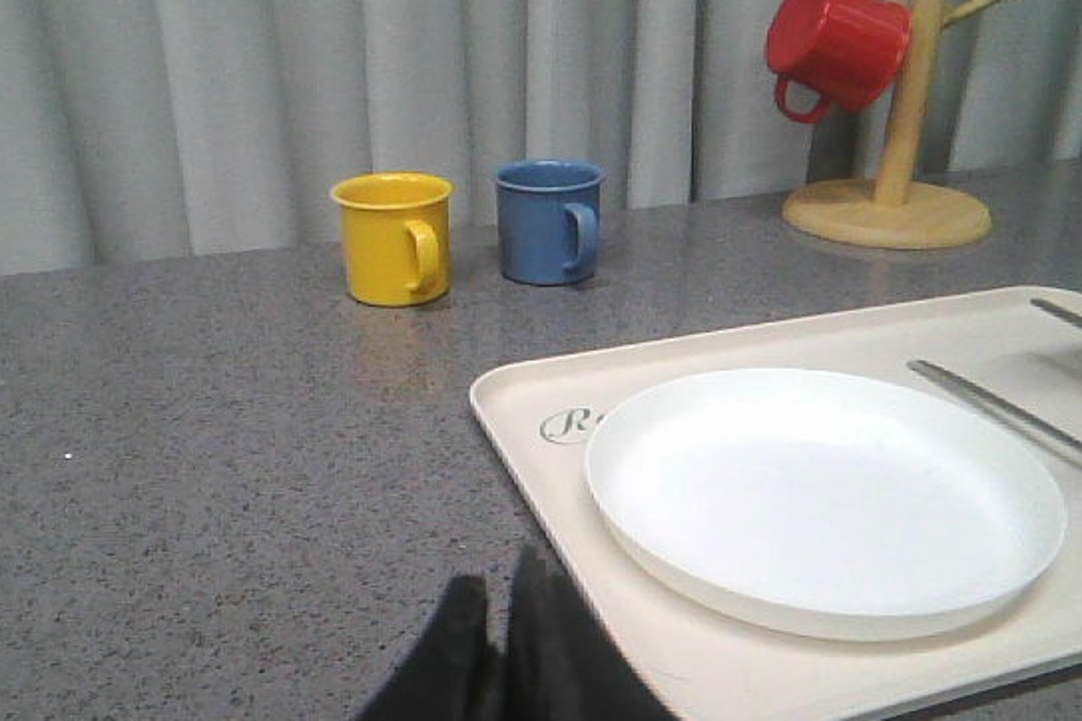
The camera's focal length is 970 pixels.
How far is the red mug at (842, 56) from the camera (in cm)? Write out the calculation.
Actual size ≈ 9.3 cm
Opposite edges: (764, 56), (905, 56)
Apparent size = 905 − 764 = 141 px
Distance = focal length × actual size / apparent size = 970 × 9.3 / 141 = 64.0 cm
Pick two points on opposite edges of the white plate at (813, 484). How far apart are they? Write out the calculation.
Actual size ≈ 17.8 cm
Opposite edges: (586, 456), (1059, 551)
Apparent size = √((1059 − 586)² + (551 − 456)²) = 482 px
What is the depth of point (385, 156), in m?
0.730
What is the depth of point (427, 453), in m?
0.460
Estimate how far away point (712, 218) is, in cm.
77.9
